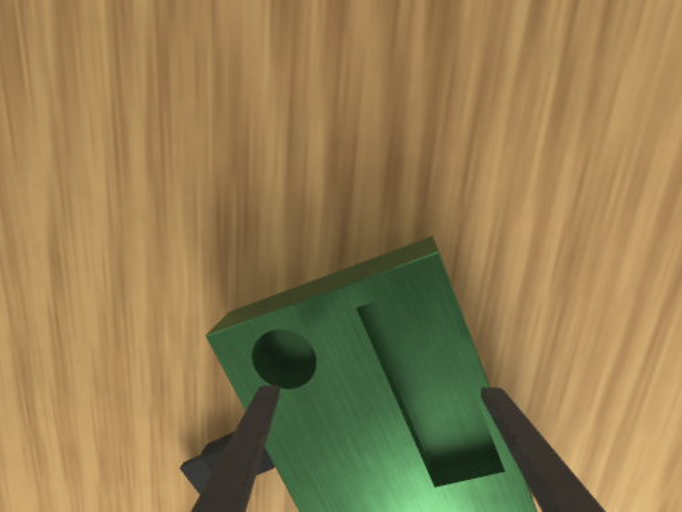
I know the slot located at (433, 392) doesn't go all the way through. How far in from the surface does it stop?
0.9 cm.
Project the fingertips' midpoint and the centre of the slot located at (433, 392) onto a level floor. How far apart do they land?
2.7 cm.
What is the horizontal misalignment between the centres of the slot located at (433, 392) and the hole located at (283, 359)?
6.3 cm.
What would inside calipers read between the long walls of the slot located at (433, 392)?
3.1 cm.
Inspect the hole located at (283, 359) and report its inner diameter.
2.8 cm.
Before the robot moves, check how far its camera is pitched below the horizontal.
73 deg.
